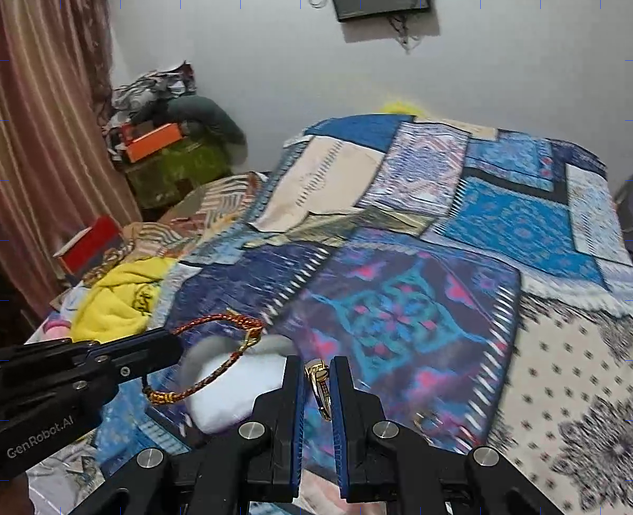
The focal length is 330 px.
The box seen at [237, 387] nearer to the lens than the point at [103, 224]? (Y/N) Y.
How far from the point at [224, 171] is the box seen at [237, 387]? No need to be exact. Around 179 centimeters.
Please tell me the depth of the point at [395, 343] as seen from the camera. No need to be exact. Around 25 centimeters.
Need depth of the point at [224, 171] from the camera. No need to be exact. Around 183 centimeters.
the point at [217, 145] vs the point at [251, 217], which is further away The point at [217, 145].
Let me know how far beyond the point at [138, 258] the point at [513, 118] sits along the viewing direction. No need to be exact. Around 29 centimeters.
